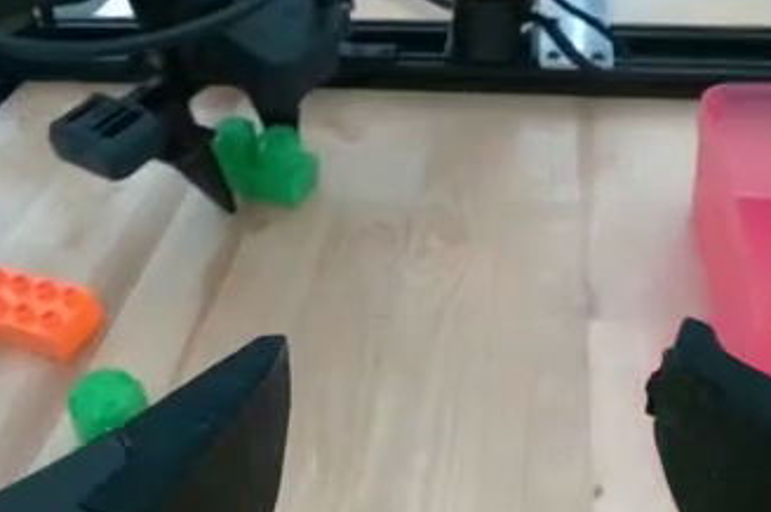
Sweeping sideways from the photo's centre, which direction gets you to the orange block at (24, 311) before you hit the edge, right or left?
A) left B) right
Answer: A) left
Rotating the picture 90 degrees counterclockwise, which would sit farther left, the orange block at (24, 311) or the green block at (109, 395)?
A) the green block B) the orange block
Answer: B) the orange block
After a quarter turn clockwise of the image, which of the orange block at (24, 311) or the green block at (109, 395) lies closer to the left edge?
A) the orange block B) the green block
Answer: B) the green block
